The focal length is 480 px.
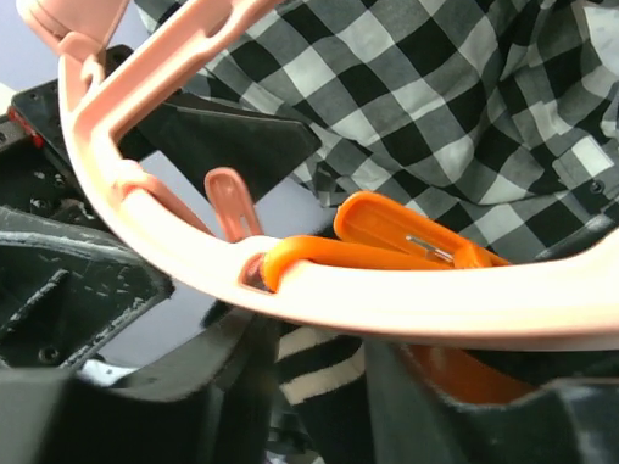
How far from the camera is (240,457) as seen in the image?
0.321 ft

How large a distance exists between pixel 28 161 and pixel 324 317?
17.1cm

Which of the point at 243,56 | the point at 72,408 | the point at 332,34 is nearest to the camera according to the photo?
the point at 72,408

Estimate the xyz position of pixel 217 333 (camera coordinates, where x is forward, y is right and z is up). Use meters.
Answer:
(0.101, -0.019, -0.021)

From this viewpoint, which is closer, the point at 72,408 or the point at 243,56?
the point at 72,408

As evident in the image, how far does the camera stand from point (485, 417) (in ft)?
0.150

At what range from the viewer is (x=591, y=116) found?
0.458m

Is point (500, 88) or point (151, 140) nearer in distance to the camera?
point (151, 140)

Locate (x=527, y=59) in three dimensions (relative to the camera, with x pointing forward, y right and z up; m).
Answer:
(0.455, 0.210, 0.167)

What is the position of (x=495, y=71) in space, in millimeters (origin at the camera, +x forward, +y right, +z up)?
(451, 177, 153)

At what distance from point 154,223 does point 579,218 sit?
424 mm

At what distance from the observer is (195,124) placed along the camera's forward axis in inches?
7.98

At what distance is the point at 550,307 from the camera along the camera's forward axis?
0.083m

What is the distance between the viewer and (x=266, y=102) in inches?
20.53

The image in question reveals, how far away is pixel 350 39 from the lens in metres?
0.441

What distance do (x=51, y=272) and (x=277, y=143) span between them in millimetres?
93

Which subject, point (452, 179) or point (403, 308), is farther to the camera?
point (452, 179)

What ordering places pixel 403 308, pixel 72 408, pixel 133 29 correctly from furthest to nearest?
pixel 133 29
pixel 403 308
pixel 72 408

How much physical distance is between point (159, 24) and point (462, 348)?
1.651ft

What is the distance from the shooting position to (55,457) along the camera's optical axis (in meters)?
0.038

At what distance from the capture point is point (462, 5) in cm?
40.7

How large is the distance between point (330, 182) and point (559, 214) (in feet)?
0.894

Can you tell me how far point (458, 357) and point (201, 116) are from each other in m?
0.153
